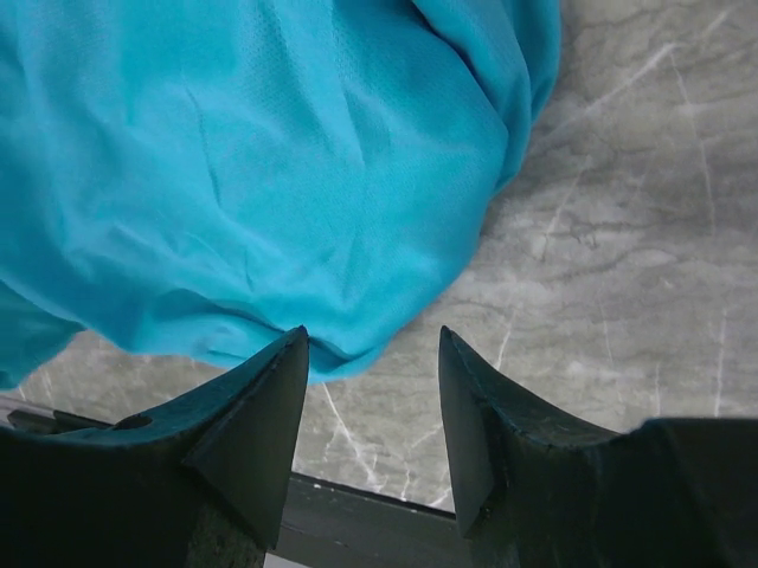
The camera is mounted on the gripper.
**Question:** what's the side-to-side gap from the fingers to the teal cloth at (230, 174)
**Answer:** Maybe 61 millimeters to the left.

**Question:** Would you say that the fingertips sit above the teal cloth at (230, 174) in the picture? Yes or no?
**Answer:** No.

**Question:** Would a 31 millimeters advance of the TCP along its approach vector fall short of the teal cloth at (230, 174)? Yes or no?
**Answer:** yes

